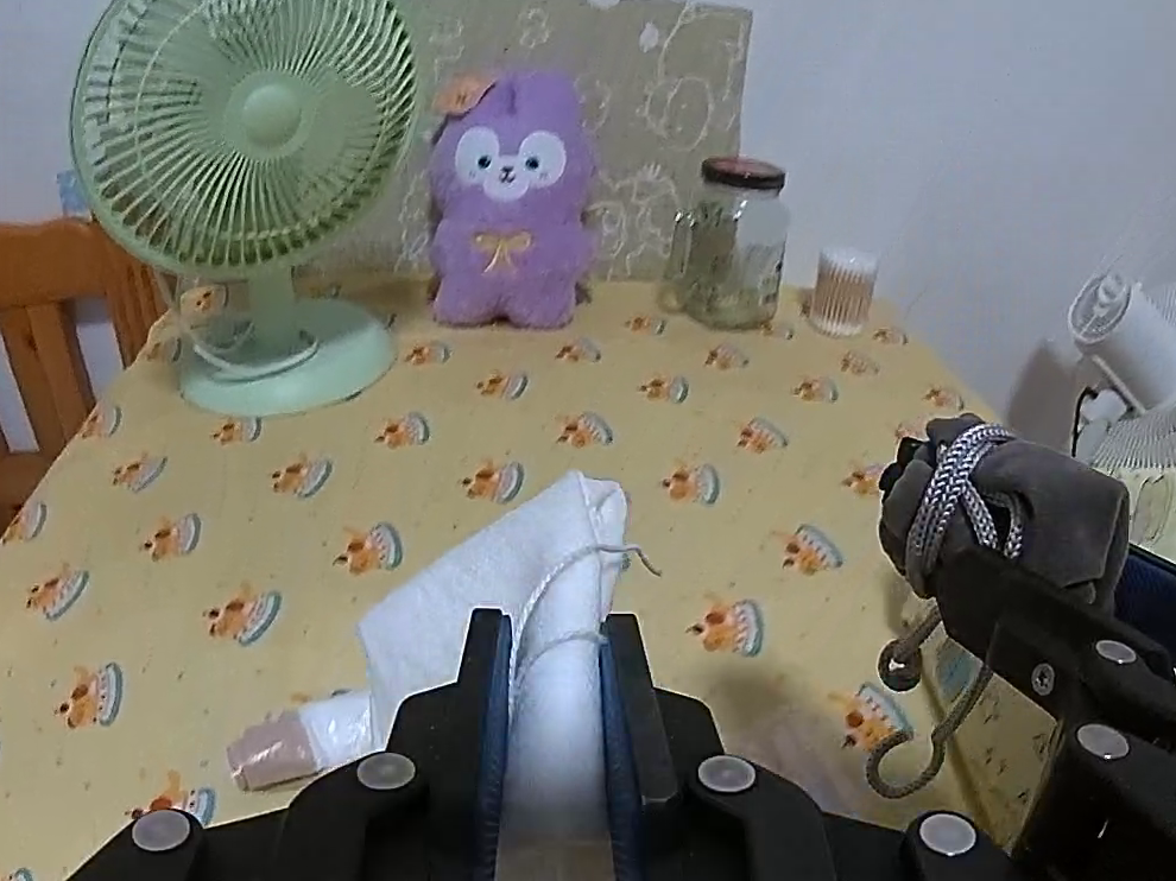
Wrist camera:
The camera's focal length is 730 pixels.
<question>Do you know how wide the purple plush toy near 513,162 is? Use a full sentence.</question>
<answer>The span of the purple plush toy near 513,162 from edge to edge is 126mm.</answer>
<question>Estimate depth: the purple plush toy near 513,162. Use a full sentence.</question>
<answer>The camera sees the purple plush toy near 513,162 at a depth of 564mm.</answer>
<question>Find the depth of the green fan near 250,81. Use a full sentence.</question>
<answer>The green fan near 250,81 sits 335mm from the camera.</answer>
